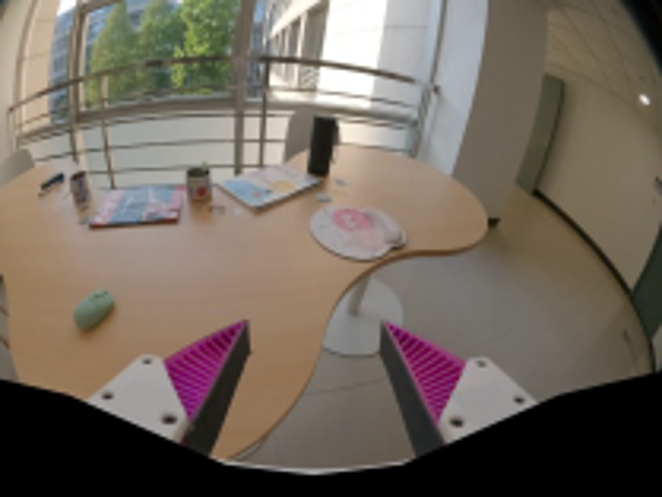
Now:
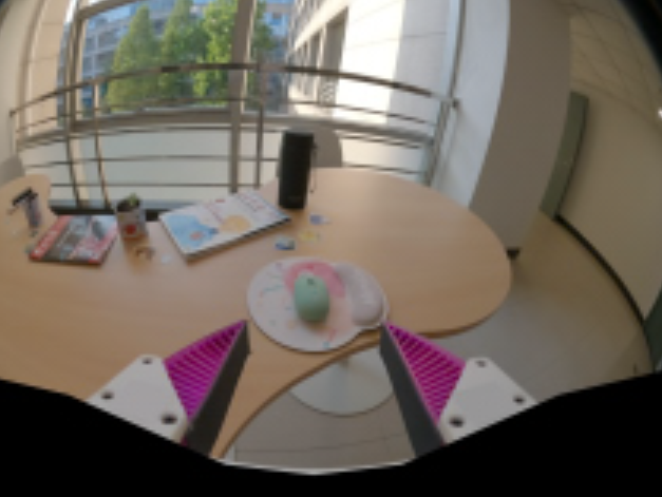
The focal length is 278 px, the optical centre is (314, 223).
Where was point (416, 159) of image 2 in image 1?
[401, 139]
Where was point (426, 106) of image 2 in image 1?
[409, 91]
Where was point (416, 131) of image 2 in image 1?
[400, 113]
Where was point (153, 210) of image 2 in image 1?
hidden
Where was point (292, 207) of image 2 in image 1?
[321, 173]
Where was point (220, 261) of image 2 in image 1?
[280, 210]
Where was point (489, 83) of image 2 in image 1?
[467, 72]
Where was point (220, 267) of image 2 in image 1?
[282, 214]
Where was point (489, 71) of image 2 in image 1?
[467, 60]
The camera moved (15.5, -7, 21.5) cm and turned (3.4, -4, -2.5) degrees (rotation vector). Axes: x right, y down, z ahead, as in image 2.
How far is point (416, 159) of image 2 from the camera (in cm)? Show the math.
Same point in image 1: (401, 139)
Lens distortion: too large to triangulate
Depth by eye: about 217.3 cm
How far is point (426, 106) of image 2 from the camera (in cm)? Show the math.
Same point in image 1: (409, 91)
Lens distortion: too large to triangulate
Depth by eye: about 188.5 cm
